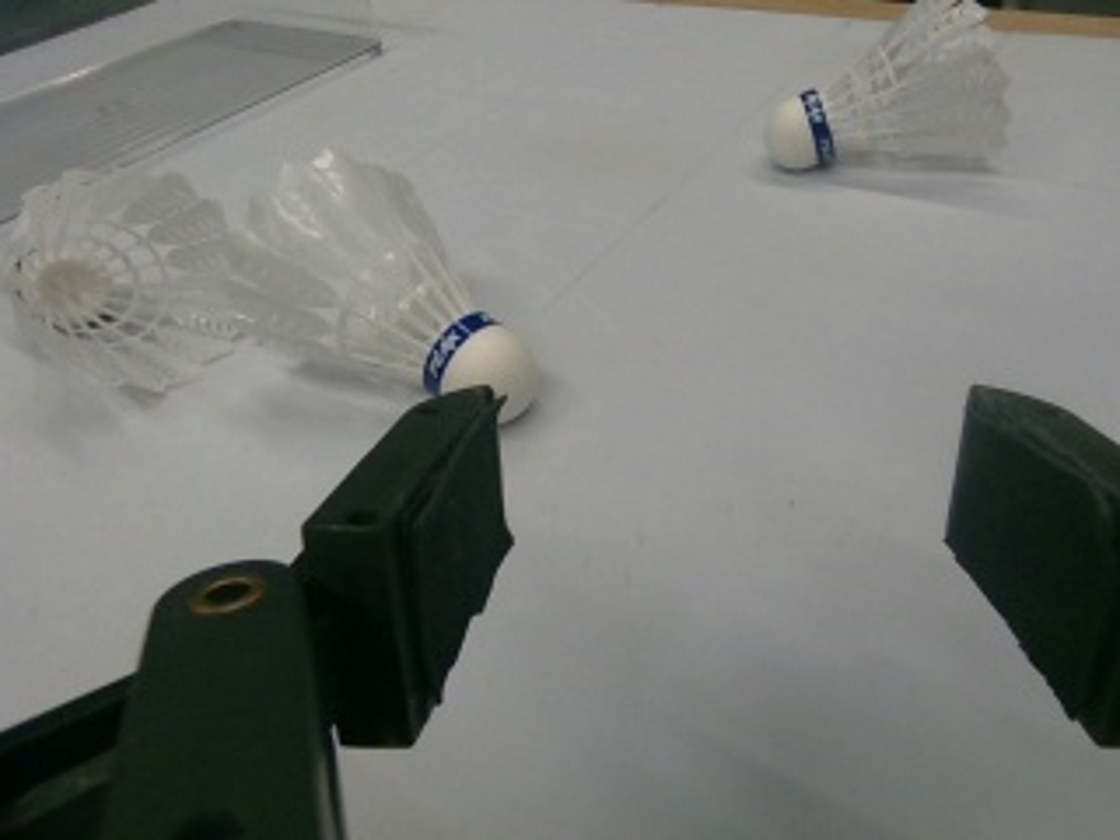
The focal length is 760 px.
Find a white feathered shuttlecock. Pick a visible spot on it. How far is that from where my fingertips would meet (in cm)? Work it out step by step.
Where the fingertips would meet: at (727, 464), depth ~ 11.2 cm
White feathered shuttlecock: at (351, 295), depth ~ 19.1 cm
Forward = object depth - fingertip depth = 19.1 - 11.2 = 7.9 cm
Right of the fingertips ~ -8.8 cm
Down from the fingertips ~ -3.8 cm
Distance = sqrt(forward**2 + right**2 + down**2) = sqrt(7.9**2 + (-8.8)**2 + (-3.8)**2) = 12.4 cm
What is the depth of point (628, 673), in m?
0.15
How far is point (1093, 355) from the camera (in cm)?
20.5
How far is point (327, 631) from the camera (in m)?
0.07
